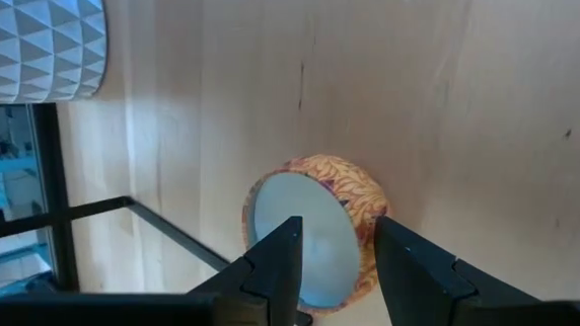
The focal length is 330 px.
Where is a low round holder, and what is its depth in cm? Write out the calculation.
Pixel: (320, 189)
Opposite edges: (272, 172), (373, 285)
Span in the image = √((373 − 272)² + (285 − 172)²) = 152 px
True span ≈ 5.6 cm
Depth = focal length × true span ÷ span in the image = 330 × 5.6 ÷ 152 = 12.2 cm
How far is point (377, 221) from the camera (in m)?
0.10
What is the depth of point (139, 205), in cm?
26.6
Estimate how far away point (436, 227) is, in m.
0.13
